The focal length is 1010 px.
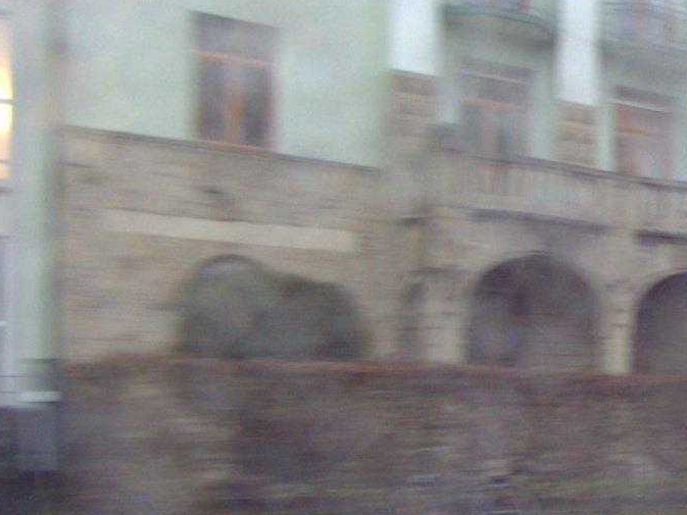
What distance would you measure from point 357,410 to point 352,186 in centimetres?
705

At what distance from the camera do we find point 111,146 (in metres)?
16.6

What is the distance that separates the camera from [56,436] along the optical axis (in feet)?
34.1

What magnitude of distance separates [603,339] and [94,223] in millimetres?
7993

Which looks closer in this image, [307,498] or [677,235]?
[307,498]

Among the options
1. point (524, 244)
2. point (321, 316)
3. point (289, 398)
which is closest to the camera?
point (289, 398)

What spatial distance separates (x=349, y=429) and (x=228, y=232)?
6.52 metres

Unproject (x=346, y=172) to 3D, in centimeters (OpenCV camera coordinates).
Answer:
(12, -134, 1753)

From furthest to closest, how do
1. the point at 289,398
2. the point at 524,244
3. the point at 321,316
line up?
the point at 524,244 → the point at 321,316 → the point at 289,398

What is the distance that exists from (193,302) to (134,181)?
5.18 m

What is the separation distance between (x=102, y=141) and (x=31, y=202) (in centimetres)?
133

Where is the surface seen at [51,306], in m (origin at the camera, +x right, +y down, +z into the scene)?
(-4.06, 0.75, 16.02)

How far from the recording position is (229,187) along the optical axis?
16.9 m

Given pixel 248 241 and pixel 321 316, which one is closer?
pixel 321 316

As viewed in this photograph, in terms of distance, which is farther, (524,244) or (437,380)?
(524,244)

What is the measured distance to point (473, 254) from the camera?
15.9 metres

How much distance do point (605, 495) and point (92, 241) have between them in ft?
28.2

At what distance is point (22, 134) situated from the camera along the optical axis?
16.2m

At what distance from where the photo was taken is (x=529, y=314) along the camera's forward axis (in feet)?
58.1

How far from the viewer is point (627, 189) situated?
16.8 meters

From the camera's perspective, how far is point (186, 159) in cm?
1679

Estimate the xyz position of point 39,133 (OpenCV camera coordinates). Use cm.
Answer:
(-418, -163, 1629)

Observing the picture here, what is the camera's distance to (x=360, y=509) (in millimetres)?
10881
